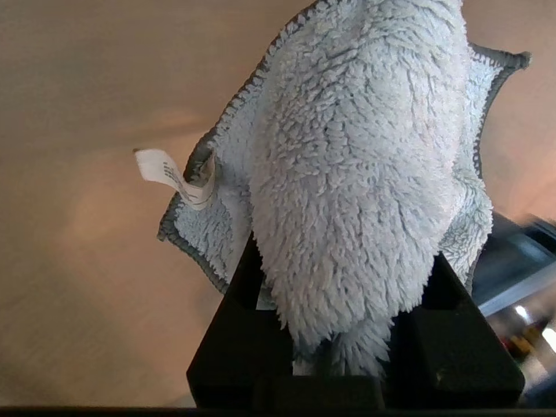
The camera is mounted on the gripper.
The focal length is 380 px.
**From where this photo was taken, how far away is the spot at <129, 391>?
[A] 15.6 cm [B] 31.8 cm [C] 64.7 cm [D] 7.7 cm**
[C]

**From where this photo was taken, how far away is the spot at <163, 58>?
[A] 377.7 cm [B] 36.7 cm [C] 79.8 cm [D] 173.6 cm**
[B]

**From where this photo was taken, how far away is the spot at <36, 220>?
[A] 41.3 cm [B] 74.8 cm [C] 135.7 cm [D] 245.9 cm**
[A]

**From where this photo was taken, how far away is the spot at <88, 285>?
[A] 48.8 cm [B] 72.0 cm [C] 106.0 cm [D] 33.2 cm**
[A]

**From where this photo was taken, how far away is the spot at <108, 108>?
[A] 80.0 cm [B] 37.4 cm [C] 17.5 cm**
[B]

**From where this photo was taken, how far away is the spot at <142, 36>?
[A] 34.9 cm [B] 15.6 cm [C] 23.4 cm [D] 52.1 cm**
[A]

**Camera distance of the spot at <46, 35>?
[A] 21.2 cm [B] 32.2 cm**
[B]

